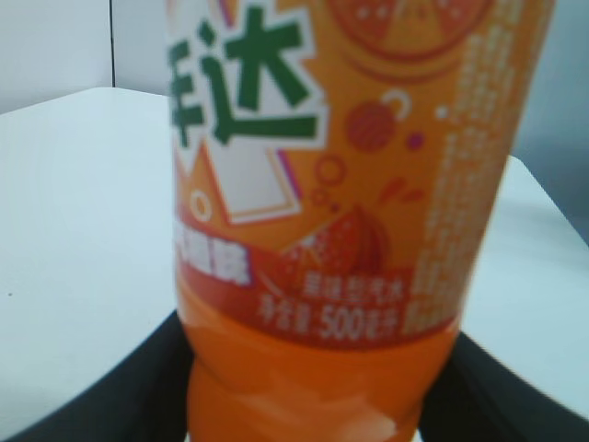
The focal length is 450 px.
Tell me whether the spot at (530, 308) is closer to the camera than the spot at (66, 169).

yes

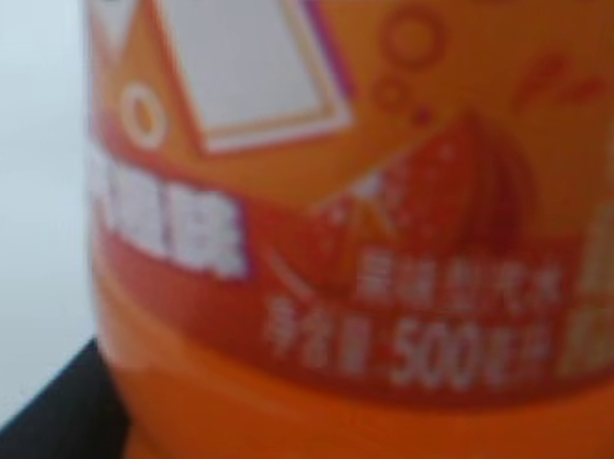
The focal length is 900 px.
Tell me whether the spot at (41, 166) is closer to the camera than the spot at (26, 87).

yes

